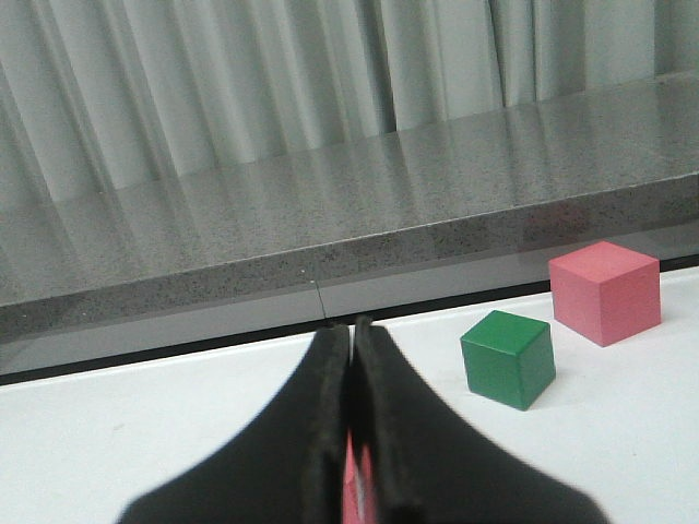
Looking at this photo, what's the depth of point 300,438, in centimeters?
7.3
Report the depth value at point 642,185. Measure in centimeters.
50.1
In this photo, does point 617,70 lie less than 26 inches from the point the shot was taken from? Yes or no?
no
